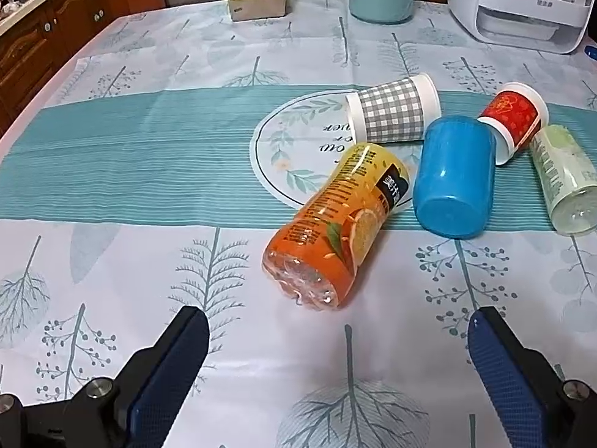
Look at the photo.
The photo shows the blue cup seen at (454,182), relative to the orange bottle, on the right.
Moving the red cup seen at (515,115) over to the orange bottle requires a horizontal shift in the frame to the left.
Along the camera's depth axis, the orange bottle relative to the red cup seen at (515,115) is closer.
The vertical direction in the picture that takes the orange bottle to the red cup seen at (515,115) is up.
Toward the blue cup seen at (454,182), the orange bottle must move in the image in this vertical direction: up.
